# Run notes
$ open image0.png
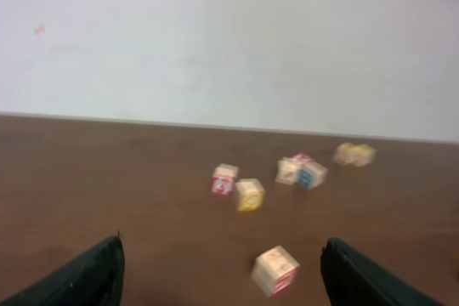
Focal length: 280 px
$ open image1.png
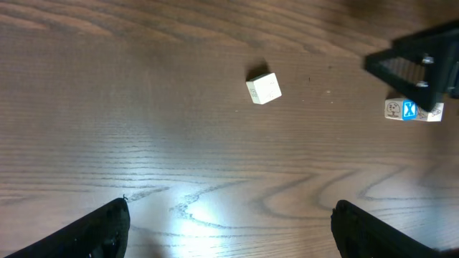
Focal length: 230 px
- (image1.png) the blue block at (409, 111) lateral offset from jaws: 0.274m to the right.
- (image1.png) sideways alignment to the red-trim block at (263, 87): 0.039m to the right.
